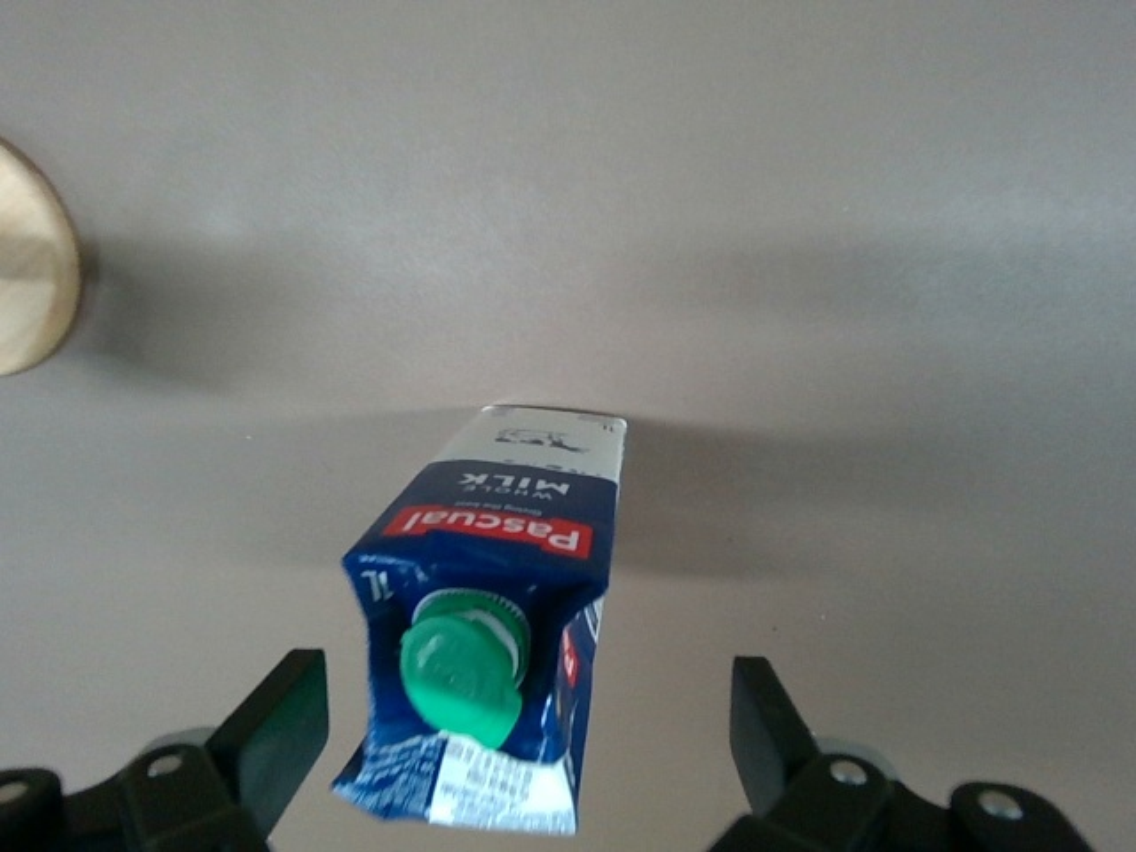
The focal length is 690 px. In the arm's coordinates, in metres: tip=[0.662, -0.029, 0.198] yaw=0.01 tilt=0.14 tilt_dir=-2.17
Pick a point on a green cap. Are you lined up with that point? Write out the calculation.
Green cap: pixel (464, 661)
Where the gripper would land: (530, 692)
Error right in the picture ≈ -0.014 m
Error up in the picture ≈ 0.010 m
Picture right, in the arm's axes = (cos(yaw), sin(yaw)) = (cos(0.01), sin(0.01)) = (1.000, 0.010)
Picture up, in the arm's axes = (-sin(yaw), cos(yaw)) = (-0.010, 1.000)
Move = error right × picture right + error up × picture up = -0.014 × (1.000, 0.010) + 0.010 × (-0.010, 1.000) = (-0.014, 0.010) m
New position = tip + move = (0.662, -0.029) + (-0.014, 0.010) = (0.648, -0.019) m
Distance to move = √((-0.014)² + 0.010²) = 0.017 m
Lined up (within 0.02 m)? 0.017 < 0.02, so yes
